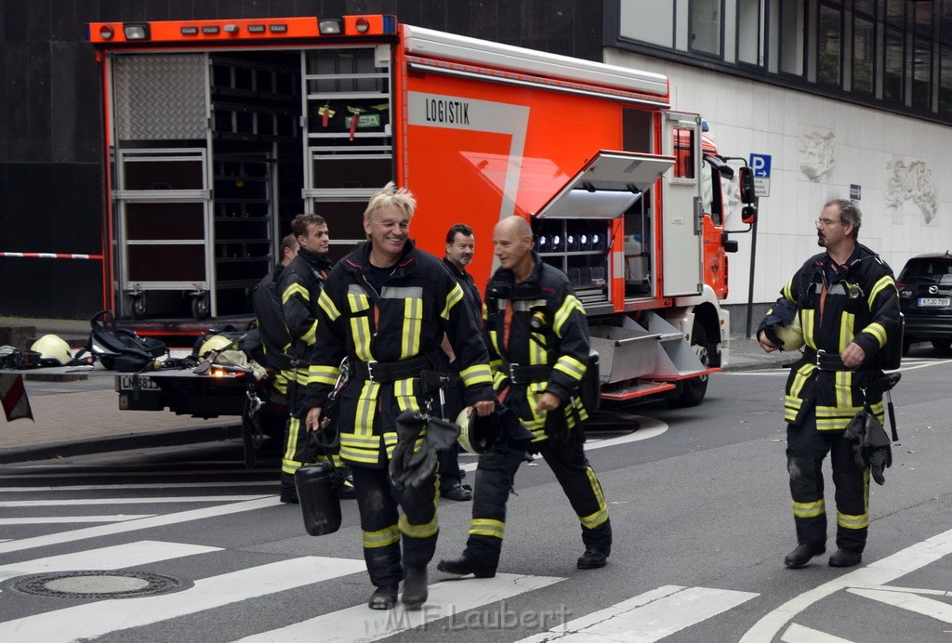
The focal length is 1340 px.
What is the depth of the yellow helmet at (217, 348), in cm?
991.4
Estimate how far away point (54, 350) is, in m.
10.016
